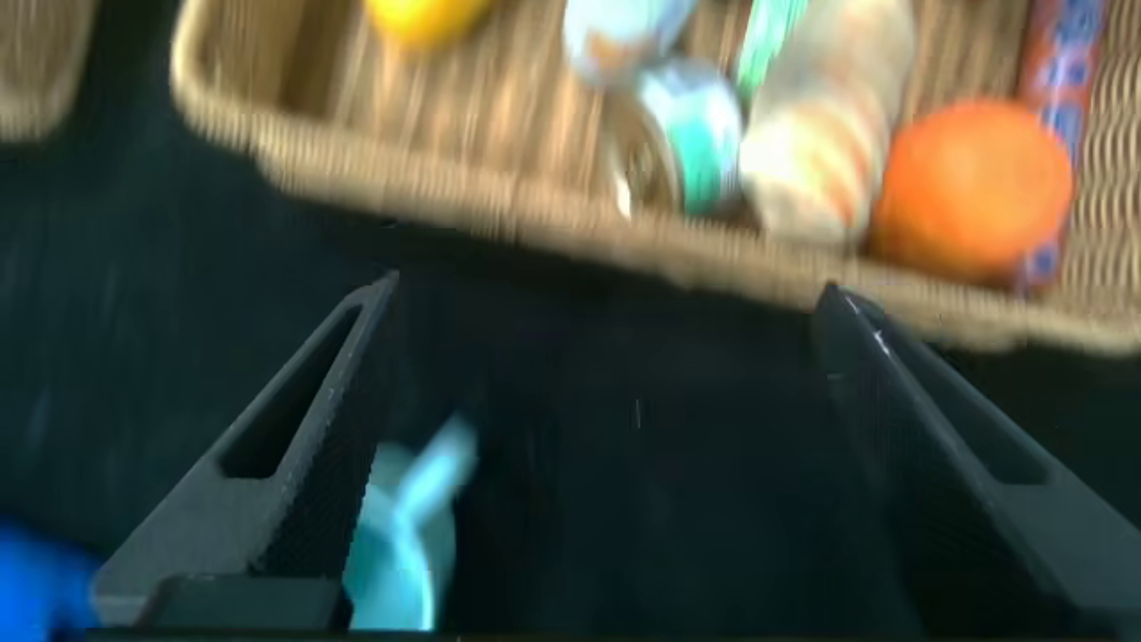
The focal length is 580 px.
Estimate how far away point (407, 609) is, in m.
0.178
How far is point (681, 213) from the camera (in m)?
0.232
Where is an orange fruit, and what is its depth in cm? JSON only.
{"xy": [976, 195], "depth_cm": 22.5}
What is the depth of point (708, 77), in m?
0.225
